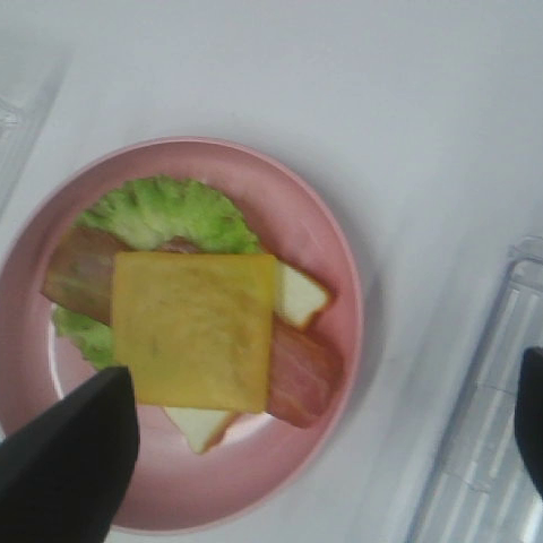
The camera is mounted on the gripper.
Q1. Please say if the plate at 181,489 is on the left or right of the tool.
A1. Looks like left.

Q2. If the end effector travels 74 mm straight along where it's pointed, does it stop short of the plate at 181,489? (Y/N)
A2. Y.

